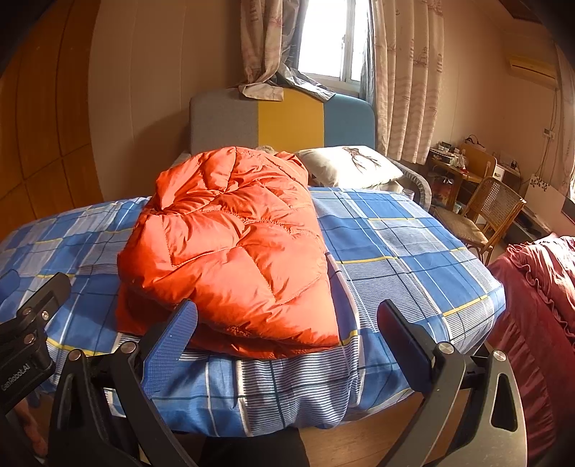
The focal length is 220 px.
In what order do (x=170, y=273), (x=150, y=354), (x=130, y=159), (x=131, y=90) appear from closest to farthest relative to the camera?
1. (x=150, y=354)
2. (x=170, y=273)
3. (x=131, y=90)
4. (x=130, y=159)

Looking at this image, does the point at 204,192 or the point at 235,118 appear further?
the point at 235,118

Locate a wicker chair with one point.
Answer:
(488,215)

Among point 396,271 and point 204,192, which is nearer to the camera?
point 204,192

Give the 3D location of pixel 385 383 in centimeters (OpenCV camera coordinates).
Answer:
(11.7, 17.1, 20.7)

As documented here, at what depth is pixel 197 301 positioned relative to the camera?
158mm

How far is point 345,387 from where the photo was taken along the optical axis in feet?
0.632

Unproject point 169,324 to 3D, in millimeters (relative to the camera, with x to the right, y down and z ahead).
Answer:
(-50, 36, 81)

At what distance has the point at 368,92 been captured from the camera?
3.953 ft

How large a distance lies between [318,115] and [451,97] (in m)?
1.512

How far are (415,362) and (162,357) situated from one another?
0.102 m

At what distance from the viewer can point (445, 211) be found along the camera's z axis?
42.59 inches

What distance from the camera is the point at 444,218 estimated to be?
99.0 cm

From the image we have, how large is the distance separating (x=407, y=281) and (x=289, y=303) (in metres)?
0.255

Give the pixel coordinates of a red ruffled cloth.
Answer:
(539, 308)

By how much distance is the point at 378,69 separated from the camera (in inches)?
40.44

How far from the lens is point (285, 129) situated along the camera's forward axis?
110.7cm

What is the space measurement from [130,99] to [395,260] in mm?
1749

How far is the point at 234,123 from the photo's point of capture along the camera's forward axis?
103.8 centimetres

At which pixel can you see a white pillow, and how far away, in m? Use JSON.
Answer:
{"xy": [352, 165], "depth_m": 0.898}
